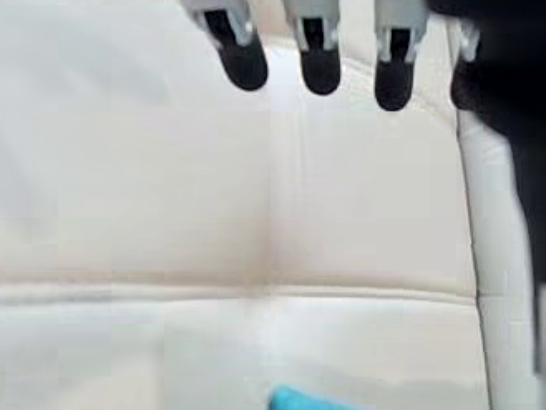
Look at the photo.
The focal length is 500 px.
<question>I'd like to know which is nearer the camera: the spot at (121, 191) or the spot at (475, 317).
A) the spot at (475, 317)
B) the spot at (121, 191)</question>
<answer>B</answer>
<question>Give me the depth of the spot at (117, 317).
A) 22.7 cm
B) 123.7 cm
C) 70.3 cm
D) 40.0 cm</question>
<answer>A</answer>
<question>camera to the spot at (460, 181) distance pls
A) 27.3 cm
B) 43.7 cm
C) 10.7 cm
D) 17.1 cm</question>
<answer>B</answer>
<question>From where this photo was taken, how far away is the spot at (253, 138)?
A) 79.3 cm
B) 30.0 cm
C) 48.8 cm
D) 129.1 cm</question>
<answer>B</answer>
